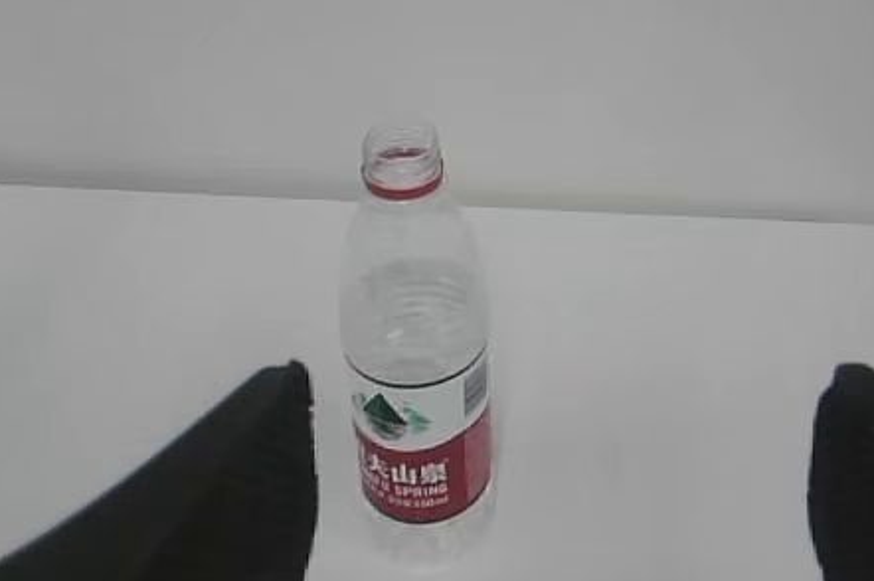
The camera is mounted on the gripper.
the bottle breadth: 5.9 centimeters
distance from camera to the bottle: 39.4 centimeters
